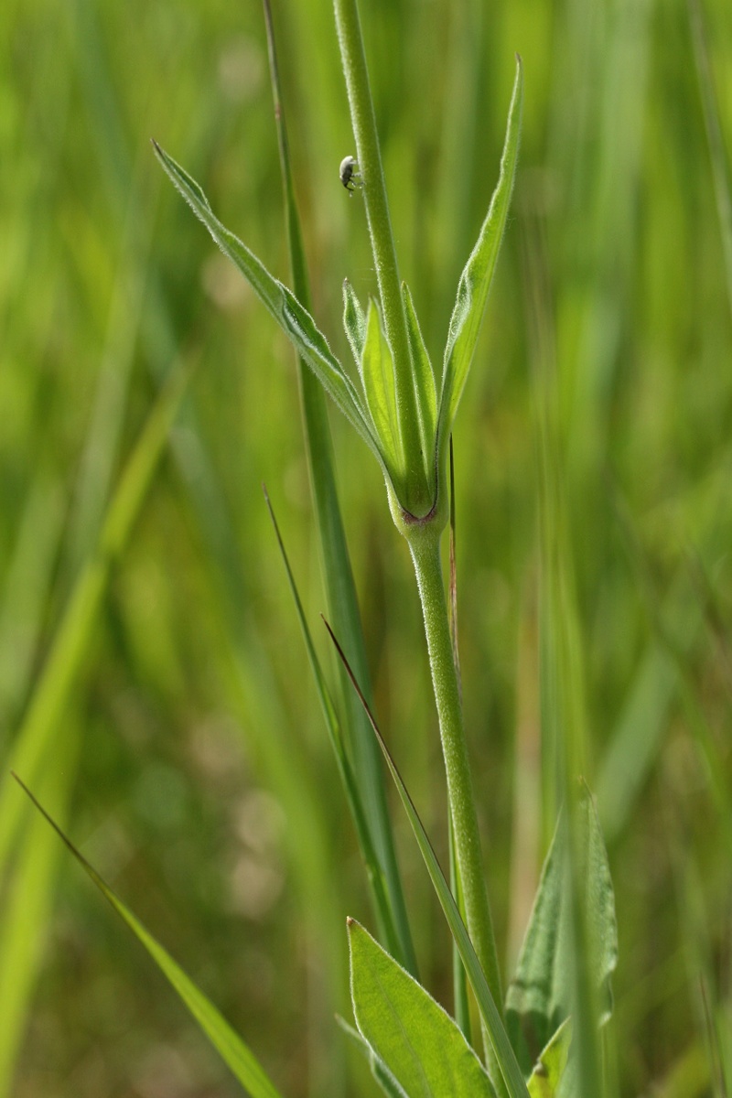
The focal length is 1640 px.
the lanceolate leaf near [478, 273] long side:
5.2 cm
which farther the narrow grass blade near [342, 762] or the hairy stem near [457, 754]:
the narrow grass blade
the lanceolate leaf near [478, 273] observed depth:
21.0 cm
